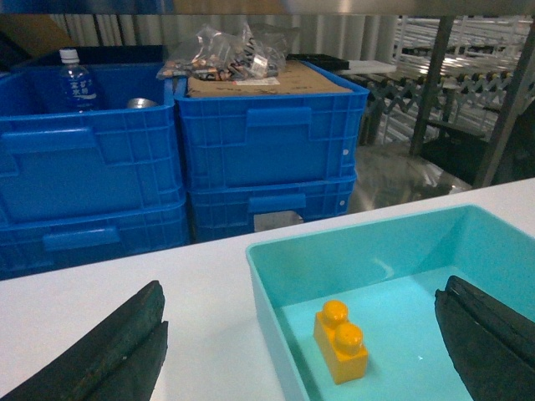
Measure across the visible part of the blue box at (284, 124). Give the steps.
Physical size ≈ 30.3 cm
Endpoints: (183, 135), (360, 117)
Size in the image = sqrt((360 - 183)^2 + (135 - 117)^2) = 178 px
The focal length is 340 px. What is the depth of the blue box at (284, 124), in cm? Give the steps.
Distance from the camera = focal length * physical size / size in the image = 340 * 30.3 / 178 = 57.9 cm
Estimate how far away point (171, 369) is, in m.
0.35
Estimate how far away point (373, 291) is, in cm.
43.8
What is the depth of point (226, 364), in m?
0.35
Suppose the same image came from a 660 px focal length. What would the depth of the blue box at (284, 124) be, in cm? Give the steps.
Distance from the camera = focal length * physical size / size in the image = 660 * 30.3 / 178 = 112.3 cm
